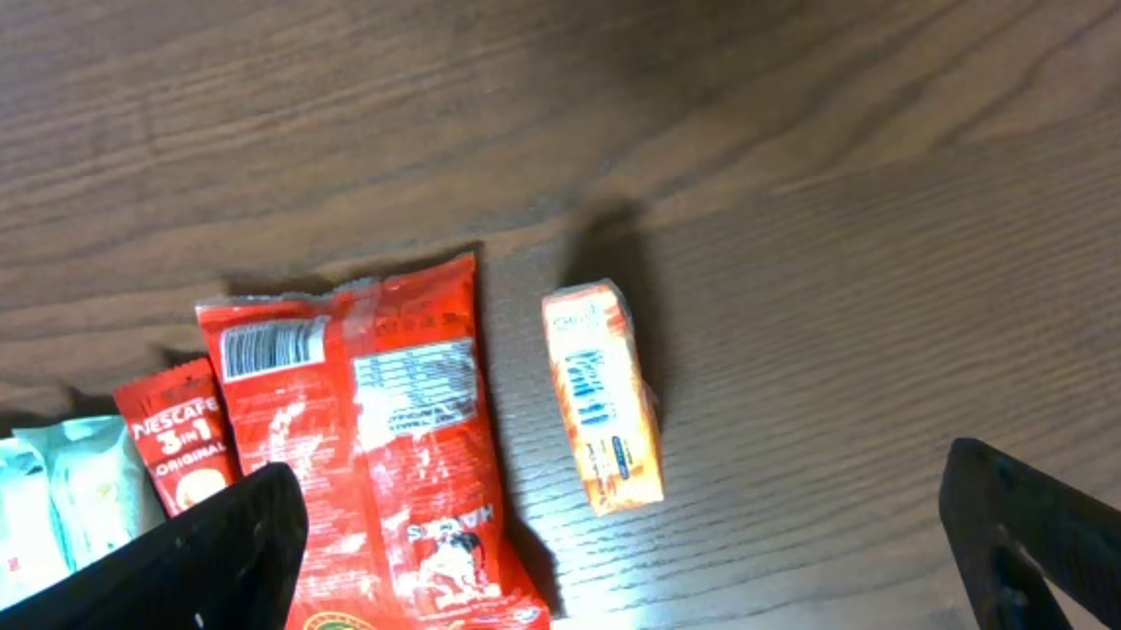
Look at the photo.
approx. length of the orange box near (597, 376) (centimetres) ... 8
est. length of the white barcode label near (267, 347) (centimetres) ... 4
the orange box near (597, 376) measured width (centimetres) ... 3
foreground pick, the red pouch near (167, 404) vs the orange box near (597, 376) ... orange box
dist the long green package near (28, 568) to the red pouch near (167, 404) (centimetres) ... 8
